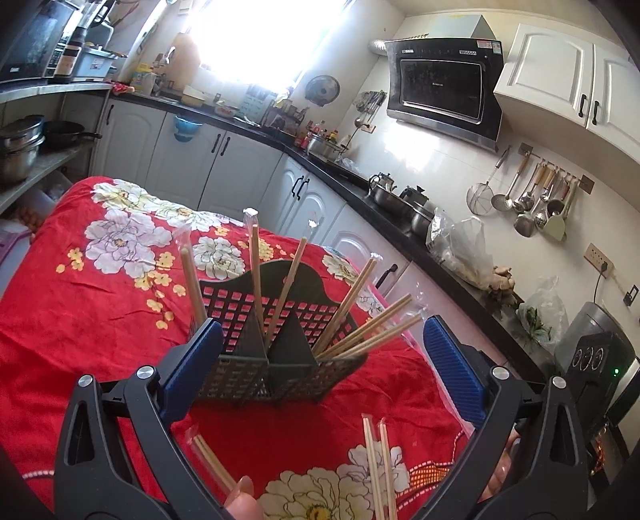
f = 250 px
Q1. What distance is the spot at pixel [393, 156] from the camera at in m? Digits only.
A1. 1.536

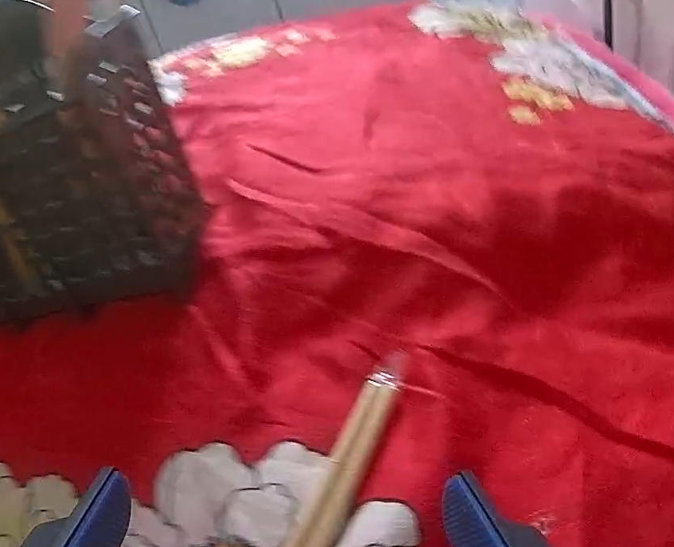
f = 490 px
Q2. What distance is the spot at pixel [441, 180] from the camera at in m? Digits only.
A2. 0.222

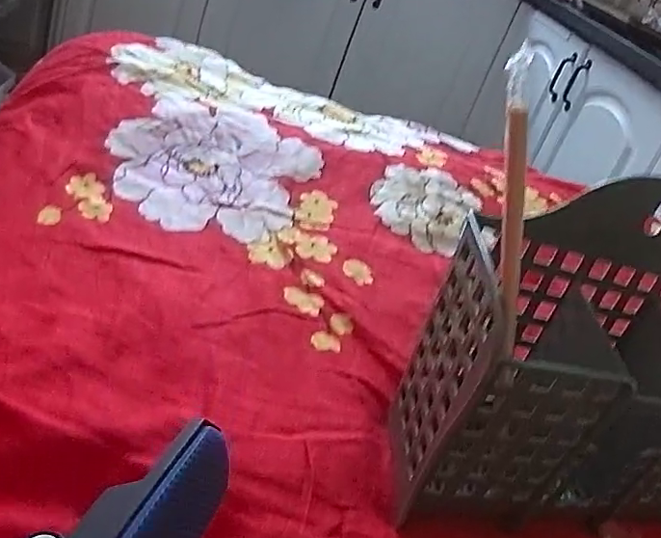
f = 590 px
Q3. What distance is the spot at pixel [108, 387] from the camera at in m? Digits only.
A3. 0.258

